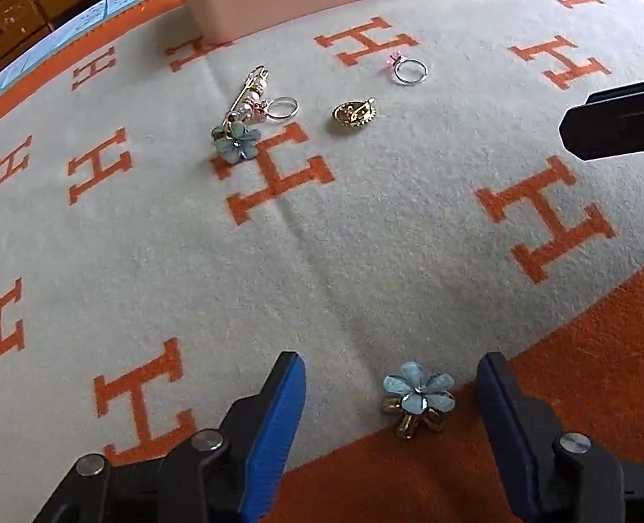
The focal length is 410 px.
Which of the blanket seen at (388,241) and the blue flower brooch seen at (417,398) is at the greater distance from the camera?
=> The blanket.
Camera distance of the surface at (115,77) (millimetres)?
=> Roughly 265 mm.
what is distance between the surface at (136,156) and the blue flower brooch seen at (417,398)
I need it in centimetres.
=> Roughly 18.7 cm.
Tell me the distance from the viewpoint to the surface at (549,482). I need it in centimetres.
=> Roughly 6.2 cm.
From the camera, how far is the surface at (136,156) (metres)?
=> Roughly 0.205 m.
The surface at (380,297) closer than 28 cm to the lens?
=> Yep.
